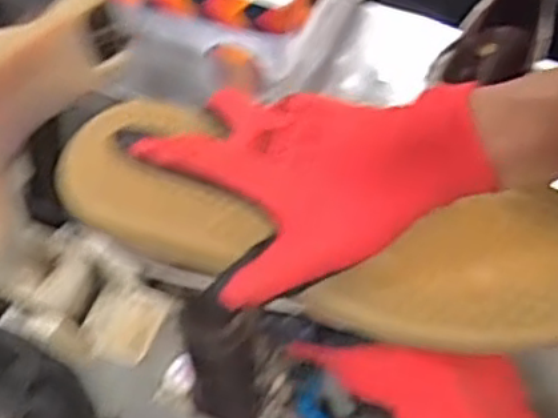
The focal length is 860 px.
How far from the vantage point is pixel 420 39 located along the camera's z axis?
0.958 metres

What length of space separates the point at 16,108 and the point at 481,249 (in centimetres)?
28.3

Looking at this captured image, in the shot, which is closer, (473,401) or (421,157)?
(421,157)

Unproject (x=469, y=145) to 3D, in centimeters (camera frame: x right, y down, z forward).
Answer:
(8.9, -3.0, 39.9)

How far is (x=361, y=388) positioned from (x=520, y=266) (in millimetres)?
118

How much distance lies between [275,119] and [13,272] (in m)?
0.346

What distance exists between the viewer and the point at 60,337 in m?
0.703

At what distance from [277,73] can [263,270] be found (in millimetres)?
525

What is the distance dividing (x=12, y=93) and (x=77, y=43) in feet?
0.170

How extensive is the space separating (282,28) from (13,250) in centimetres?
33.1

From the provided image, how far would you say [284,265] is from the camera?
426mm

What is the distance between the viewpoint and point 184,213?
459mm

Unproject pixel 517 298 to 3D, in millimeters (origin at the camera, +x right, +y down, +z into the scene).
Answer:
(117, 44, 421)

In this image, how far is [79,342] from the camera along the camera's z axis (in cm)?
71.2

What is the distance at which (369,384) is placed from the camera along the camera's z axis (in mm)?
484

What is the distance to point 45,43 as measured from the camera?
1.678 ft

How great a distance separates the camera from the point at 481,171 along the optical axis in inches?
15.91

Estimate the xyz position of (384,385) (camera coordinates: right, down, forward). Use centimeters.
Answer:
(5.8, 9.6, 47.8)

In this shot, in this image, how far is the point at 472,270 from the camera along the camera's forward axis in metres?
0.432
